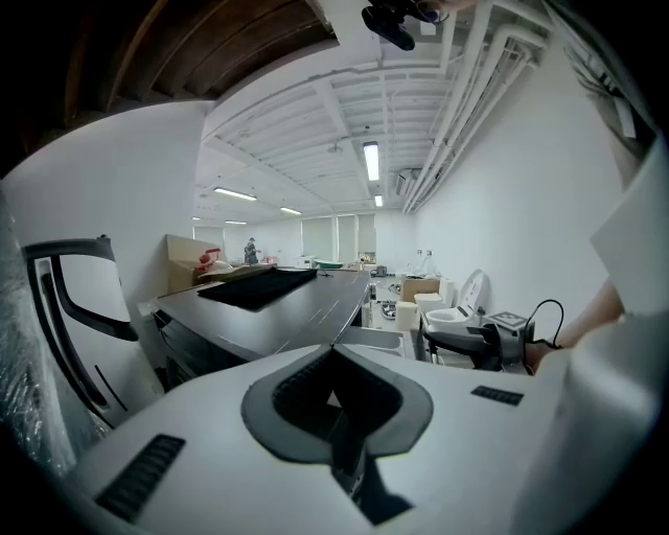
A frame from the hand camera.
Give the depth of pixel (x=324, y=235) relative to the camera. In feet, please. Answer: 16.6 ft
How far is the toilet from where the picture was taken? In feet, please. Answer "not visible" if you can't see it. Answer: 5.3 ft
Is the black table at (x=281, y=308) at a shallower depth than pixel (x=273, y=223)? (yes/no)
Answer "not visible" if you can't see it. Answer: yes
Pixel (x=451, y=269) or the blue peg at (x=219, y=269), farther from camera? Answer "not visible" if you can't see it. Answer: not visible
